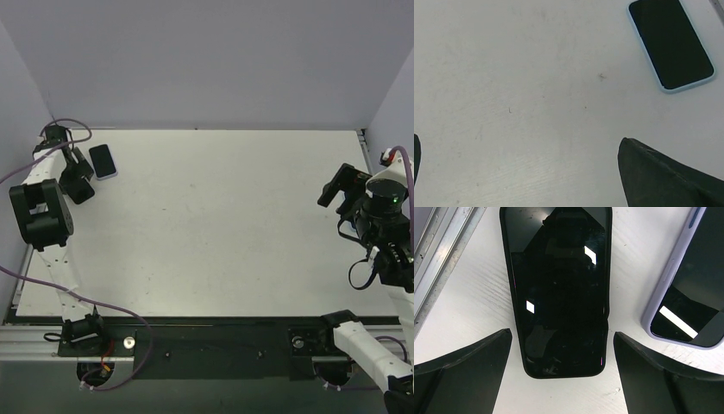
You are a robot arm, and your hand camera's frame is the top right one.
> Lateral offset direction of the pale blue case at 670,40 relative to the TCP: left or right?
right
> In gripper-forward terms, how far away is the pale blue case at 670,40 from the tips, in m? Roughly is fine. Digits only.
0.28
